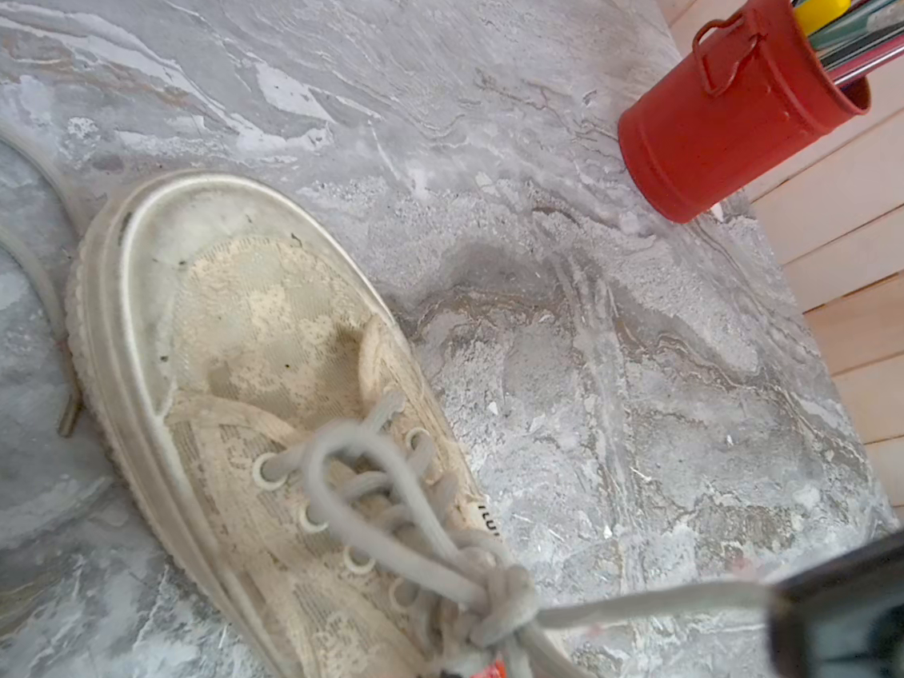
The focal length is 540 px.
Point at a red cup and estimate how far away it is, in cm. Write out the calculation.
Pixel: (746, 100)
Edges: (693, 50), (774, 166)
Apparent span = √((774 − 693)² + (166 − 50)²) = 141 px
True span ≈ 8.3 cm
Depth = focal length × true span ÷ apparent span = 540 × 8.3 ÷ 141 = 31.8 cm
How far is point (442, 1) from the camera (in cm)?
31.6
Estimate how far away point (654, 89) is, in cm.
36.0
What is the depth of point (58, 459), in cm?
15.9
